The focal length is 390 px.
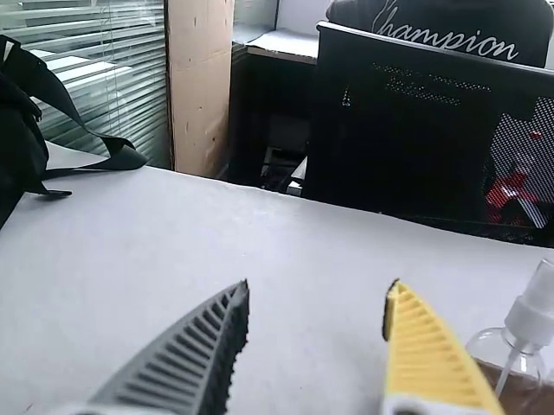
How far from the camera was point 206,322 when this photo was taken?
100 mm

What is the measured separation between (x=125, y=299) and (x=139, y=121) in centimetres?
70.5

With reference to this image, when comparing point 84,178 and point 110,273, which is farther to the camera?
point 84,178

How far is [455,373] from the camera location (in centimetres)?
8.2

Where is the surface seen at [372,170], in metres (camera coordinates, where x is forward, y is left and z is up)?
(0.625, -0.153, 0.061)

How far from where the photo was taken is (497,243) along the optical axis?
48.7cm

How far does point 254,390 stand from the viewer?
0.279 meters

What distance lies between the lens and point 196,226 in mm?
439

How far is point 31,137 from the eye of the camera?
461mm

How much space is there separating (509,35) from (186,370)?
2.818 feet

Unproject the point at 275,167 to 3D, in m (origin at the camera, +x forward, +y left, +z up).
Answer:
(2.025, 0.008, 0.215)

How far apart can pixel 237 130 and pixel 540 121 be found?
1.306m

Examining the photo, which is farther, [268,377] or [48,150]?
[48,150]

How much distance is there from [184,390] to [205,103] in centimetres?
125.9

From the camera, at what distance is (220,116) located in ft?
4.704

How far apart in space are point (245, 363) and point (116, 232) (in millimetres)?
208

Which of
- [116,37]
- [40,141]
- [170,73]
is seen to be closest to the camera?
[40,141]

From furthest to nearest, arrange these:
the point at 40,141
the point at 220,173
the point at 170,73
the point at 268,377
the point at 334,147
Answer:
the point at 220,173 > the point at 170,73 > the point at 334,147 > the point at 40,141 > the point at 268,377

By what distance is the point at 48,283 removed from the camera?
1.114 ft

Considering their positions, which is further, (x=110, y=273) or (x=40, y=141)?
(x=40, y=141)

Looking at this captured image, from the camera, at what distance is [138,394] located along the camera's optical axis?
3.07 inches

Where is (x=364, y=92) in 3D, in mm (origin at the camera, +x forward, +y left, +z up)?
(539, -121, 161)

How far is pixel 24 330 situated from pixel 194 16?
0.961 meters
